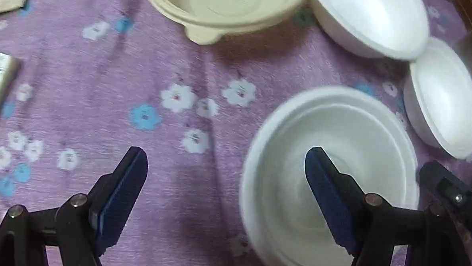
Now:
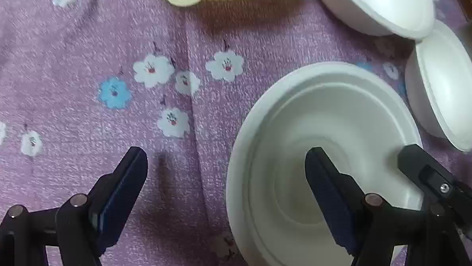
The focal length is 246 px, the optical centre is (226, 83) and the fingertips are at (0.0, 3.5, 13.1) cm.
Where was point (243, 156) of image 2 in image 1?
[255, 169]
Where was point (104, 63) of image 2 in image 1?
[134, 91]
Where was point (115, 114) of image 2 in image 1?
[146, 135]
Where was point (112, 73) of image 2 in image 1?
[142, 99]
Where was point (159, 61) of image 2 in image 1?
[183, 90]
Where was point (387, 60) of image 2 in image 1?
[386, 79]
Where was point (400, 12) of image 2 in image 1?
[395, 35]
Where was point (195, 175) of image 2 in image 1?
[214, 186]
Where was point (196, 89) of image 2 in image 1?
[214, 113]
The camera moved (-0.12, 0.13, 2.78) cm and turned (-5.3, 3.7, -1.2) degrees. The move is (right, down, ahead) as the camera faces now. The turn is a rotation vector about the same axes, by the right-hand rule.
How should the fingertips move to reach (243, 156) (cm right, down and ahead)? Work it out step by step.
Match in image 1: (255, 169)
Lens distortion: too large to triangulate
Estimated depth ≈ 10.7 cm
Right of the camera = (x - centre x) · depth / focal length = (243 - 226) · 10.7 / 246 = 0.7 cm
Down from the camera = (y - centre y) · depth / focal length = (156 - 83) · 10.7 / 246 = 3.2 cm
From the fingertips = (right, down, depth) - fingertips = (0.7, 3.2, 10.7) - (0.0, 3.5, 13.1) = (0.7, -0.3, -2.4) cm
Is that point where the fingertips would close? yes
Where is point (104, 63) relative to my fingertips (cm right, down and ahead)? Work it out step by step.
Match in image 1: (134, 91)
Lens distortion: too large to triangulate
Estimated depth ≈ 15.3 cm
Right of the camera ≈ -8.3 cm
Down from the camera ≈ -1.4 cm
From the fingertips = (right, down, depth) - fingertips = (-8.3, -1.4, 15.3) - (0.0, 3.5, 13.1) = (-8.3, -4.9, 2.2) cm
Is that point where the fingertips would close? no
